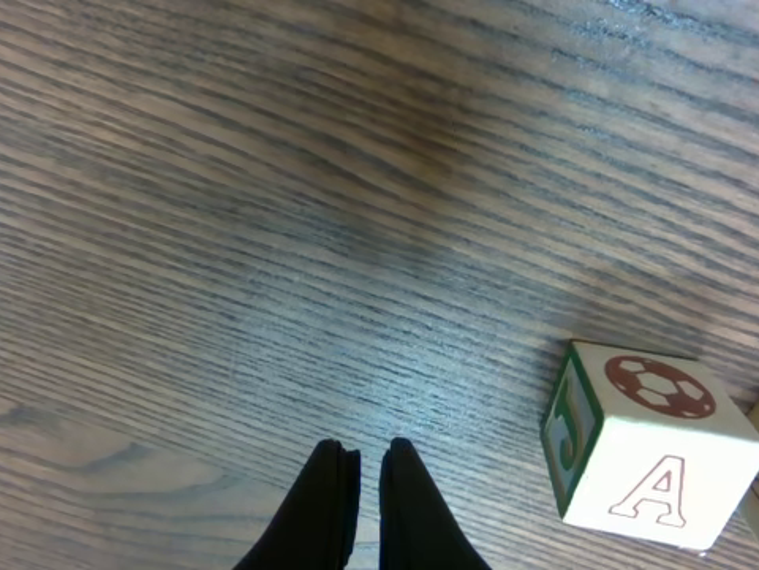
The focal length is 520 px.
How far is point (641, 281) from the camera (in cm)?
11.4
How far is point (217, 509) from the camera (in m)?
0.167
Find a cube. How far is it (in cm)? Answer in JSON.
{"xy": [653, 444], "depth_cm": 9.6}
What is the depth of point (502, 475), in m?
0.143
